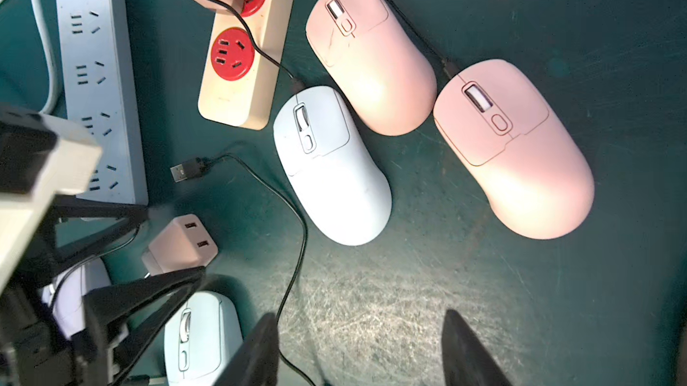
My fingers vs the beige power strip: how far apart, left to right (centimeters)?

left by 9.6 centimetres

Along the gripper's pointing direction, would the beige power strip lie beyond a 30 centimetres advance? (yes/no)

no

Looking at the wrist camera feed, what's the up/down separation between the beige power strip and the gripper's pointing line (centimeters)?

up by 0.9 centimetres

